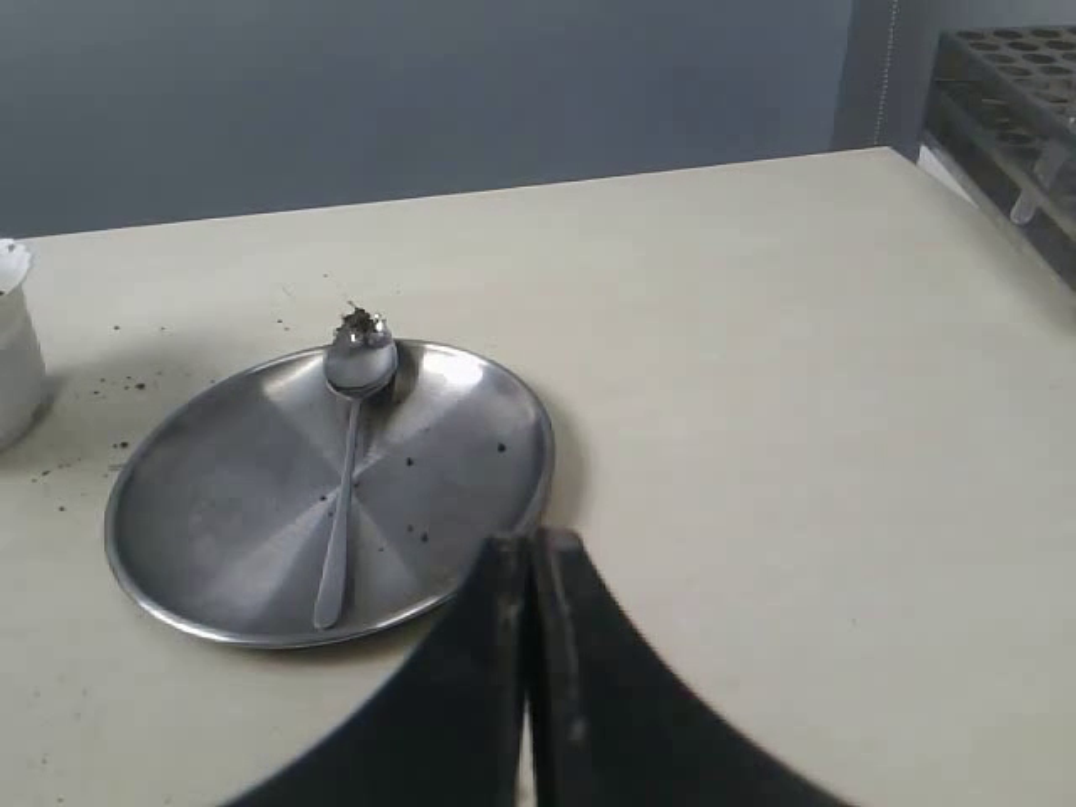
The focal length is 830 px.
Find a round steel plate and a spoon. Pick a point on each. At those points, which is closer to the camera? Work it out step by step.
Round steel plate: pixel (222, 503), depth ≈ 38.5 cm
Spoon: pixel (360, 360), depth ≈ 42.8 cm
Compare the depths: 38.5 < 42.8
Closer: round steel plate
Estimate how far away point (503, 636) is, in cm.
8.6
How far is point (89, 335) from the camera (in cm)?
52.8
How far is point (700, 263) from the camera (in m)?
0.554
